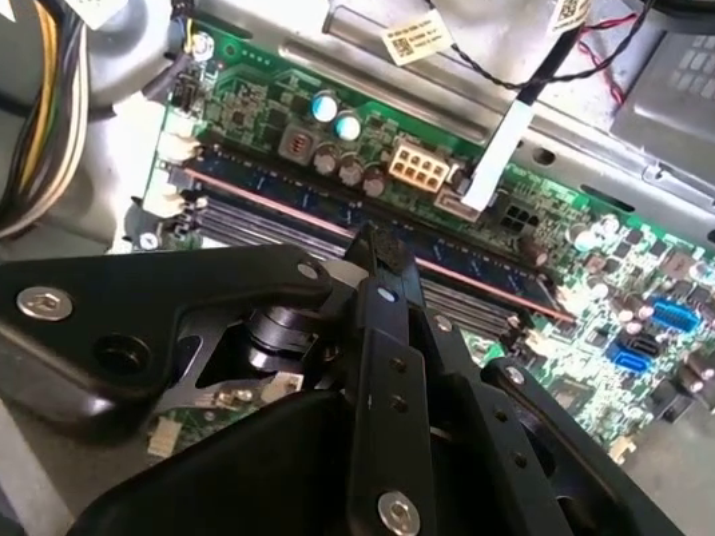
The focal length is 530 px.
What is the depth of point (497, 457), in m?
0.080
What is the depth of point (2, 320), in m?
0.063
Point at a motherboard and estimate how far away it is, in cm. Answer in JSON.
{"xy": [614, 309], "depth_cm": 21.5}
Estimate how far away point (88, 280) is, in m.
0.077
